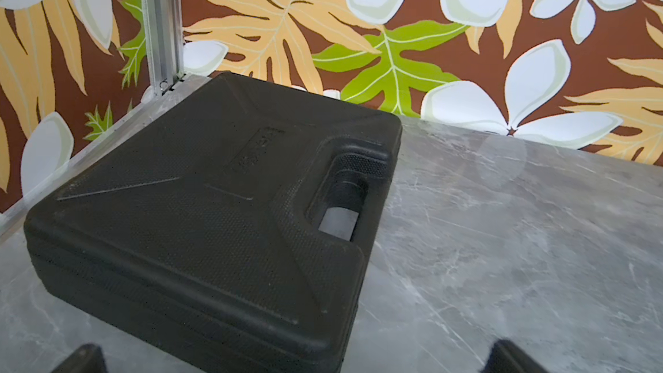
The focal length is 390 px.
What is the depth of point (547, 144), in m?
0.458
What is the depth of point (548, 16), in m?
0.433
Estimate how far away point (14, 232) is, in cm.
28.8
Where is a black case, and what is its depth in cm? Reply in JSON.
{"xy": [178, 241], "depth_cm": 20.6}
